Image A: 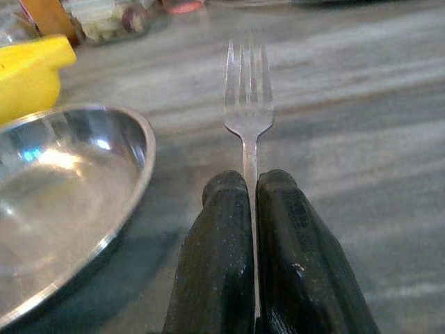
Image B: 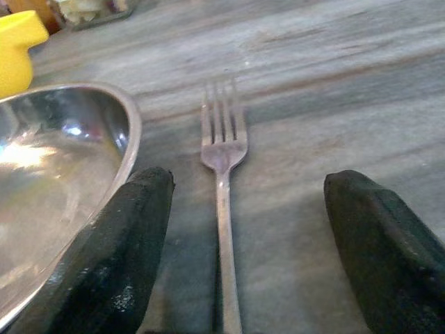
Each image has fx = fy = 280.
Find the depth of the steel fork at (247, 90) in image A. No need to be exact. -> Approx. 15 cm
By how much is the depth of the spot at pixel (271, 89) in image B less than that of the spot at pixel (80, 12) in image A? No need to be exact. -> 22 cm
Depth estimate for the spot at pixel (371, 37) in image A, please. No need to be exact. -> Approx. 25 cm
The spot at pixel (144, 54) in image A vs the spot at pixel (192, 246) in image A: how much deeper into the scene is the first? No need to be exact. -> Approx. 28 cm
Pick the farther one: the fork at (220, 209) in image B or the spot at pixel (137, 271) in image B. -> The fork at (220, 209) in image B
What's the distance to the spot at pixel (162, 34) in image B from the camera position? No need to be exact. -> Approx. 27 cm
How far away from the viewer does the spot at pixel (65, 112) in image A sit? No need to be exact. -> Approx. 19 cm
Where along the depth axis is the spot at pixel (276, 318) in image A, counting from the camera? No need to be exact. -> Approx. 6 cm
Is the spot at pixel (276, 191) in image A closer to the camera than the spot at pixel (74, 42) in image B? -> Yes
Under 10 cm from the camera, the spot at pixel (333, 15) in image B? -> No
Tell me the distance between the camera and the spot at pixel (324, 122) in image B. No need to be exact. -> Approx. 13 cm
